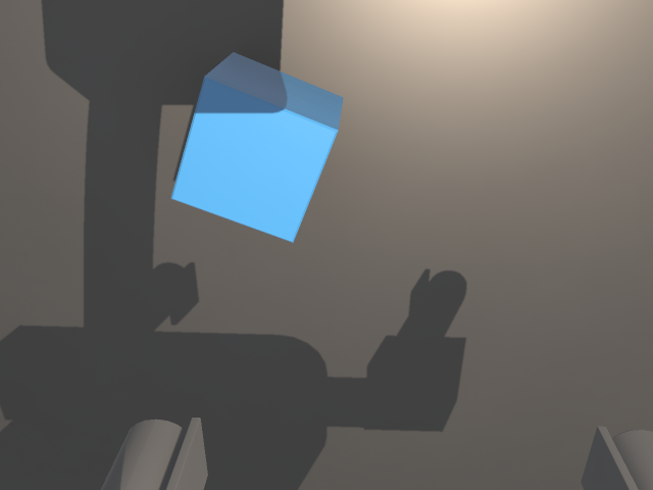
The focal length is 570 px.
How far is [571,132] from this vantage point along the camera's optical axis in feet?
0.674

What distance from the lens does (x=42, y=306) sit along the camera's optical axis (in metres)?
0.258

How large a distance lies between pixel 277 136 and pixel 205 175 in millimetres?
26

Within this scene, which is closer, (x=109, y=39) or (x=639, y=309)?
(x=109, y=39)

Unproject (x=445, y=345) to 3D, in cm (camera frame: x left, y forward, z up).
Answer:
(-5.4, 25.5, -4.5)

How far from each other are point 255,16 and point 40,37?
0.075m

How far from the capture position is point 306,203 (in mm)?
181

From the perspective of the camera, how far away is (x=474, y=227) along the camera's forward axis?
0.226 m

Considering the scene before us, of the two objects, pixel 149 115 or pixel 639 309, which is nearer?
pixel 149 115

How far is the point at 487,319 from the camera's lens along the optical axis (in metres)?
0.247

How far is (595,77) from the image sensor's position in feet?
0.642

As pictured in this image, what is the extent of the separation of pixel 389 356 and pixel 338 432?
0.054 meters

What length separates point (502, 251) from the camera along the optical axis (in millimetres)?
231

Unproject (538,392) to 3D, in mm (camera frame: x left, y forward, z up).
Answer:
(-100, 265, -70)

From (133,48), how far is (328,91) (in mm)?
69

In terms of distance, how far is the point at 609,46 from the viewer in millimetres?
191
